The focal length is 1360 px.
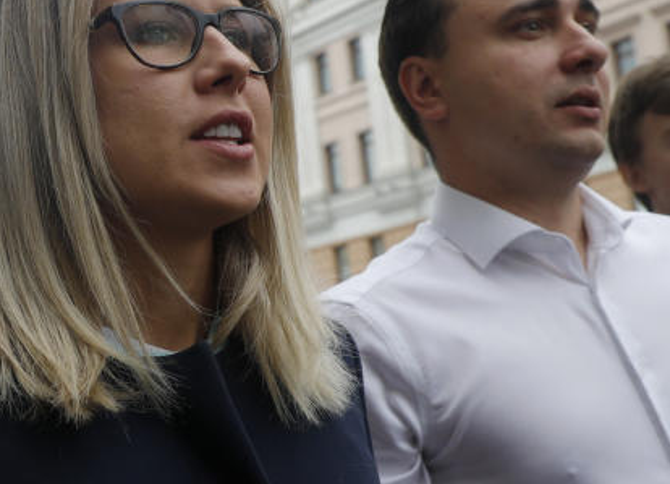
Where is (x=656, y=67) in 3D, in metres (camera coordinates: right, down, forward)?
(0.91, -0.50, 3.95)

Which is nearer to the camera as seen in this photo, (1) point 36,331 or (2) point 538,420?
(1) point 36,331

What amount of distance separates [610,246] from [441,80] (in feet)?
1.55

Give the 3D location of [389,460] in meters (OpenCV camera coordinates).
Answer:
(0.09, 0.35, 2.19)

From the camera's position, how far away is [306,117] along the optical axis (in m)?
43.0

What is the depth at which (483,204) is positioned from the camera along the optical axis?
2.52m

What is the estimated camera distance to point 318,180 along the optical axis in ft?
139

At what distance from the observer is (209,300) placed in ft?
6.12

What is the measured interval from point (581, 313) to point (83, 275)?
1047 mm

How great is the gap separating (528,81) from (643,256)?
0.39 meters

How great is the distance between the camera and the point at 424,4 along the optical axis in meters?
2.75

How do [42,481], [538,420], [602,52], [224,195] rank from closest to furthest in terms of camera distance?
[42,481] → [224,195] → [538,420] → [602,52]

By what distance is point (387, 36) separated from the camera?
2.87m

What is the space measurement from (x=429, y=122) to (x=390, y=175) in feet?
120

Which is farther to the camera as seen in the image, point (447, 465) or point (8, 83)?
point (447, 465)

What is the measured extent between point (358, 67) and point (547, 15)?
38457 mm

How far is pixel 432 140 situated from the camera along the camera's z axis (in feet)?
9.07

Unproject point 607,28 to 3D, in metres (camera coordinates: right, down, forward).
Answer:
(6.48, -5.06, 33.02)

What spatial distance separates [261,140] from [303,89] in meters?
41.4

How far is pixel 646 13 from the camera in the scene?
32364mm

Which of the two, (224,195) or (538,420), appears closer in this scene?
(224,195)

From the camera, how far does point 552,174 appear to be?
8.38 ft

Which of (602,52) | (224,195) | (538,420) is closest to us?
(224,195)
